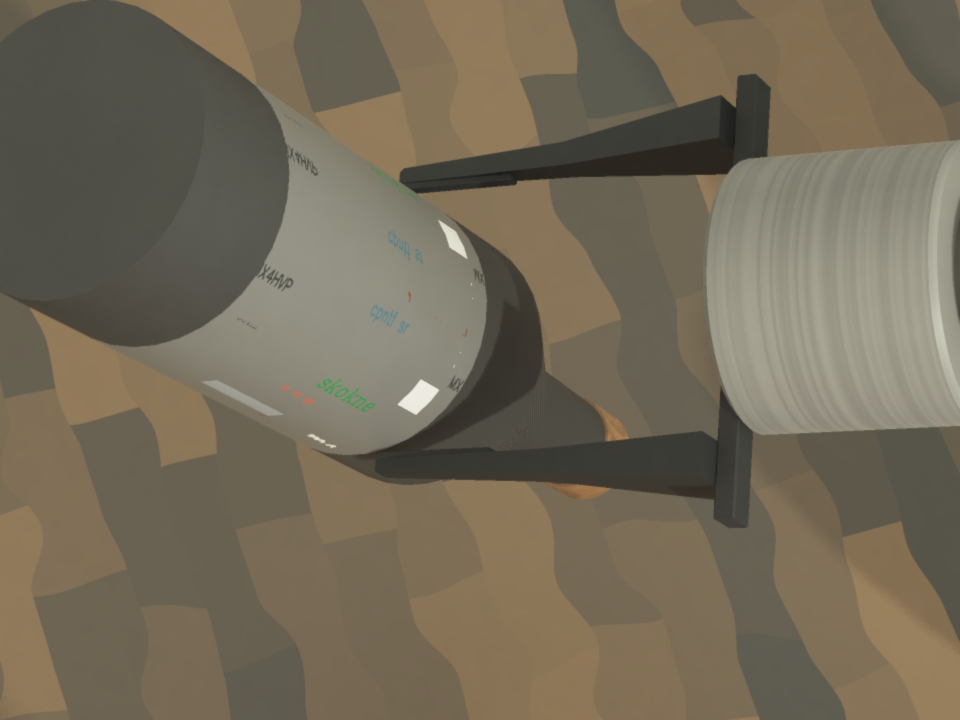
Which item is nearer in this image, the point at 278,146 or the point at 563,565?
the point at 278,146

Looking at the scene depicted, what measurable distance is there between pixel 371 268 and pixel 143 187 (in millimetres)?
87

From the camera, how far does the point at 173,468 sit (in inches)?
44.12

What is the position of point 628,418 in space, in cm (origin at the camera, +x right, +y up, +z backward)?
(5.3, -2.1, -113.0)

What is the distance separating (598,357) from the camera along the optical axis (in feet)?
3.751

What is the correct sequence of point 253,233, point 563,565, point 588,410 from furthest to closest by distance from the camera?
point 563,565, point 588,410, point 253,233

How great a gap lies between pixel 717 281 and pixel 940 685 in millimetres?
324

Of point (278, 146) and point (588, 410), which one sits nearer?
point (278, 146)

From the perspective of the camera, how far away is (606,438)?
39.02 inches

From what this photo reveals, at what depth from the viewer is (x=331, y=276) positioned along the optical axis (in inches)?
31.25

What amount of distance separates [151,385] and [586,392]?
0.157m

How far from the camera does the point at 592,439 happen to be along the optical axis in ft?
3.222

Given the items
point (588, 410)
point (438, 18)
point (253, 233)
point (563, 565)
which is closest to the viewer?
point (253, 233)

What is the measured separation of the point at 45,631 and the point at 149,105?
0.381 metres

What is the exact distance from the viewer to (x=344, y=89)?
1.204 metres

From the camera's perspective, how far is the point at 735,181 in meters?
0.810

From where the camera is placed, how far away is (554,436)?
960 millimetres

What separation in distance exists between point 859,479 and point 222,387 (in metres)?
0.368

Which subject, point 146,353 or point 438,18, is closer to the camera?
point 146,353

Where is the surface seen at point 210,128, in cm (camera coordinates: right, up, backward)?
(-6.3, 5.4, -74.0)

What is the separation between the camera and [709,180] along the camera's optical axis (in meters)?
1.182

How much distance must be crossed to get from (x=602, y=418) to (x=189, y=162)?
0.936 ft

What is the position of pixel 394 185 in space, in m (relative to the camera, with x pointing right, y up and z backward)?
(-0.023, 0.046, -0.841)
